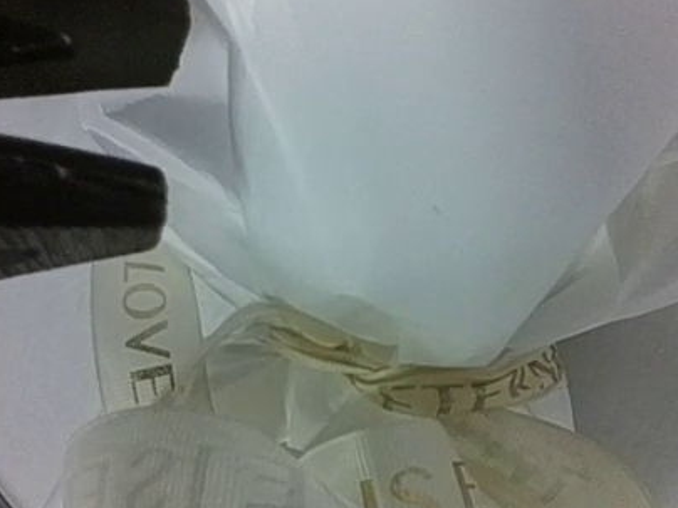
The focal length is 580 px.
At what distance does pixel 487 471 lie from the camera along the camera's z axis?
90 millimetres

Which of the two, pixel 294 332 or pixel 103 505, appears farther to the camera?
pixel 294 332

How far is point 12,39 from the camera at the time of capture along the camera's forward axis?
6.8 cm

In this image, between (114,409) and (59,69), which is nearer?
(59,69)

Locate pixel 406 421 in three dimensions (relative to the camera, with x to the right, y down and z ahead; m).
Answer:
(0.011, 0.027, 0.090)

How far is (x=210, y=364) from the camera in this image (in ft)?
0.323

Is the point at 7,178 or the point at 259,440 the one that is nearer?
the point at 7,178

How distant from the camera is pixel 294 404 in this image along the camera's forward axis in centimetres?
9.5

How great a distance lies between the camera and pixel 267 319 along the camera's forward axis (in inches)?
4.07

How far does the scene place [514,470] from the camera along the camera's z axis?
0.294 ft

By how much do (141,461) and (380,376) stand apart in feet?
0.146

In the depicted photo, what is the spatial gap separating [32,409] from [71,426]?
2.6 centimetres

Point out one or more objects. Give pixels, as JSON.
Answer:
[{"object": "looped cream ribbon", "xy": [376, 498]}]

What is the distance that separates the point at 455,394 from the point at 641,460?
6.8 cm

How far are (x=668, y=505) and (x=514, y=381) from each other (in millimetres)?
69

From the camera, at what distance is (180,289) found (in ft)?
0.376

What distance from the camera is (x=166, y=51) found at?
0.073m

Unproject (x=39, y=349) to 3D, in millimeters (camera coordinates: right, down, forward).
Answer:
(-122, 37, 212)
